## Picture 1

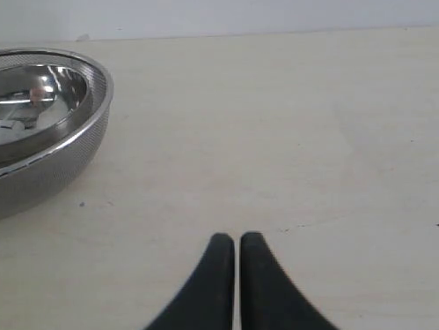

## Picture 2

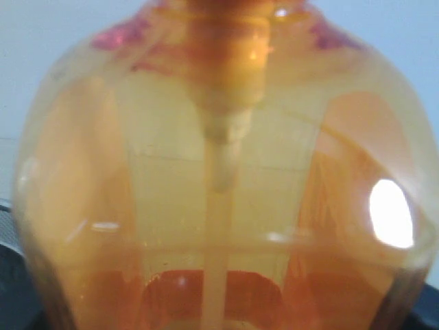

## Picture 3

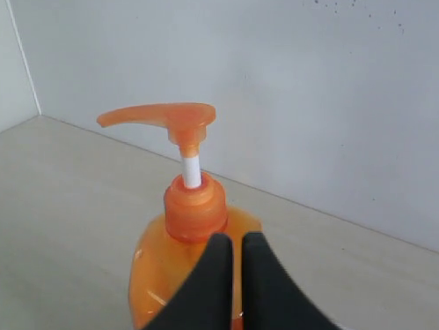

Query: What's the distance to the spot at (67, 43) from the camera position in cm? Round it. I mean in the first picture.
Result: About 66 cm
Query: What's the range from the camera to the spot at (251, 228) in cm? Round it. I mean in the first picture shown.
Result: About 35 cm
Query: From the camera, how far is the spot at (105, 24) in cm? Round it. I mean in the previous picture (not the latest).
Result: About 36 cm
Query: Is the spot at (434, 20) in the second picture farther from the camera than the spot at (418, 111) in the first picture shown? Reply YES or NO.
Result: NO
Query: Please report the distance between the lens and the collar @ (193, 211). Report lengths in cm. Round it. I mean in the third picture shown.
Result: About 23 cm
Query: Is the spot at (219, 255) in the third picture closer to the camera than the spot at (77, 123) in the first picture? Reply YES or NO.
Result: YES
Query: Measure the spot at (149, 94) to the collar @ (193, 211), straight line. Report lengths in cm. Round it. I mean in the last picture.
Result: About 48 cm
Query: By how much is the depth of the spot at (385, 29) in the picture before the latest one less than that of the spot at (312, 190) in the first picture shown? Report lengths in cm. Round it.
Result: 5 cm
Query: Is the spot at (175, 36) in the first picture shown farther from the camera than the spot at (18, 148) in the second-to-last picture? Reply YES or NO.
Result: YES
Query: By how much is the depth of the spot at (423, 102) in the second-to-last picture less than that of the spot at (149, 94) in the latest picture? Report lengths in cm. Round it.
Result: 33 cm
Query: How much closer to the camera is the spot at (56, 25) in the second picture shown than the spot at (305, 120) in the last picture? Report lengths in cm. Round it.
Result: 17 cm
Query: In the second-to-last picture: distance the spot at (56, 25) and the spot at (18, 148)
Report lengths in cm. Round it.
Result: About 16 cm
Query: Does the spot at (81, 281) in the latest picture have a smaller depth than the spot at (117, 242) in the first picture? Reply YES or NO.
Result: NO
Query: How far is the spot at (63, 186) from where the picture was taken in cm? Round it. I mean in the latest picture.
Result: About 70 cm
